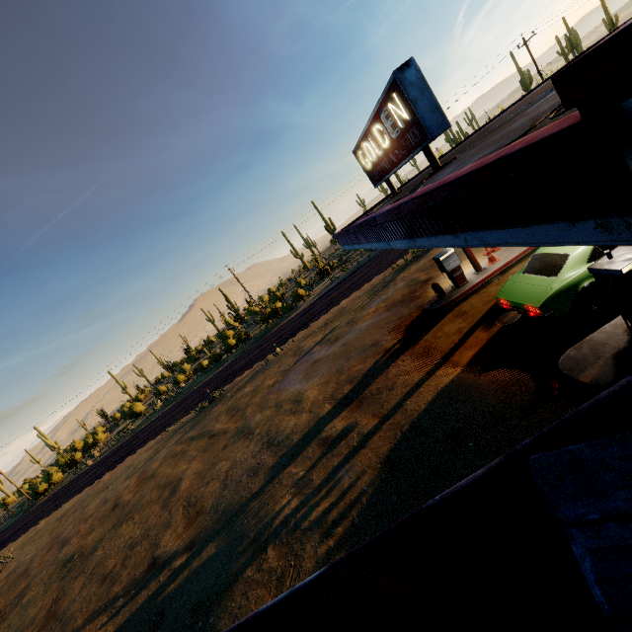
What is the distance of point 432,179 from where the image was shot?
640 cm

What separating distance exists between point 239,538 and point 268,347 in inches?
750

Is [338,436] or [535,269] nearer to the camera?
[535,269]

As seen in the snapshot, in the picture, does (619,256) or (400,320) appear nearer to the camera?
(619,256)

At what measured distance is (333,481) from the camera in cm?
812

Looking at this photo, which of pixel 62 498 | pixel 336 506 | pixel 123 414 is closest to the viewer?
pixel 336 506

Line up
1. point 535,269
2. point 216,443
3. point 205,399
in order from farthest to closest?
point 205,399 > point 216,443 > point 535,269

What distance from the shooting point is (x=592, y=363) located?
5.99m

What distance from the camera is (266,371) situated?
2112 cm

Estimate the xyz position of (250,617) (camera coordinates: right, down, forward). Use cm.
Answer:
(-21, 98, 103)

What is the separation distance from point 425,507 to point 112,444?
46.5 meters

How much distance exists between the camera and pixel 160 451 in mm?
21375

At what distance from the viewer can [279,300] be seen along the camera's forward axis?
5025cm

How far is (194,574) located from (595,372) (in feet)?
35.1

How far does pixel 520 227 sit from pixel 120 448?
39.0 metres

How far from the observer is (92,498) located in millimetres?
22703

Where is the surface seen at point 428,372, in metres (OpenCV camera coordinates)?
(3.37, 1.71, 9.51)

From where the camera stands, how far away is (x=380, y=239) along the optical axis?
7.23m

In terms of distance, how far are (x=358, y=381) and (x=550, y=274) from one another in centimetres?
676

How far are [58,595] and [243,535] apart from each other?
444 inches

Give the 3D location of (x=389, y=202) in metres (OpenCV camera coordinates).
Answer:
(2.14, -3.28, 9.18)

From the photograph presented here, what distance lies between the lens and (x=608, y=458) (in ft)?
2.14

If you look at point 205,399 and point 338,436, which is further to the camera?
point 205,399
